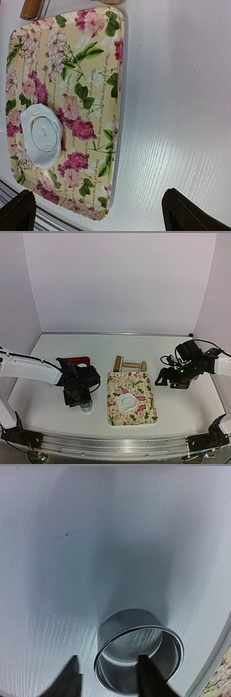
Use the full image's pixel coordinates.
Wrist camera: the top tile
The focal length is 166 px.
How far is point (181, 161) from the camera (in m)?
0.171
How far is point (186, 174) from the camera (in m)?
0.169
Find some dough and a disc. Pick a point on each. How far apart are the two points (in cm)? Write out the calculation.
Dough: at (30, 114), depth ≈ 25.3 cm
Disc: at (46, 137), depth ≈ 23.8 cm
Gap across the image ≈ 4.8 cm
Depth gap = 25.3 − 23.8 = 1.5 cm
Total distance = √(gap across the image² + depth gap²) = √(4.8² + 1.5²) = 5.0 cm
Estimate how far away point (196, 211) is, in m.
0.061
